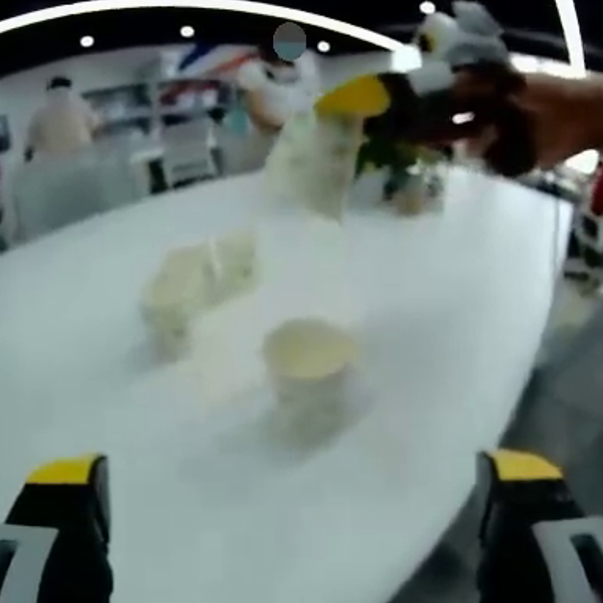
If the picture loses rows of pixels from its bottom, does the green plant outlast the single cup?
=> Yes.
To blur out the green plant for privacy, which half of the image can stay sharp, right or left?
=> Left.
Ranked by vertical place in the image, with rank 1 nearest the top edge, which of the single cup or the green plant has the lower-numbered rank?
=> The green plant.
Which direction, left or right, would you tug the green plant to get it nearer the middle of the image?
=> Left.
